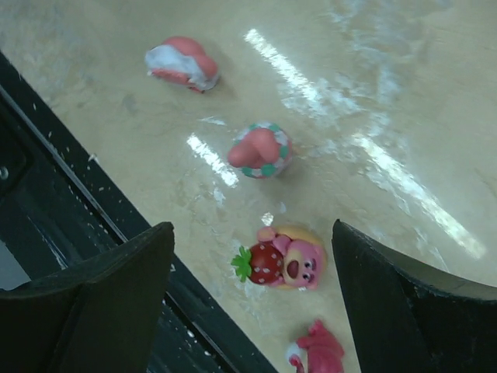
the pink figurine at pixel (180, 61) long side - 54 mm
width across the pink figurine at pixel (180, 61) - 36 mm
